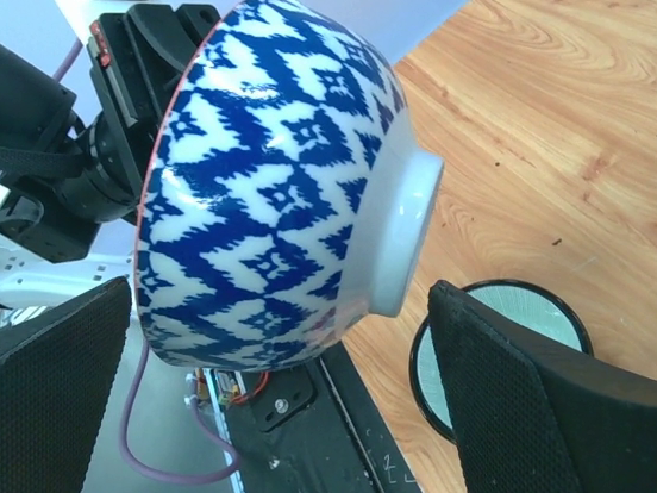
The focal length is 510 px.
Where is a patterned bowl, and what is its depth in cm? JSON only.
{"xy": [294, 181], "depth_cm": 10.9}
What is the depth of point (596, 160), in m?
0.456
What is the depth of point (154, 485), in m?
0.544
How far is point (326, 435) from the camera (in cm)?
46.3
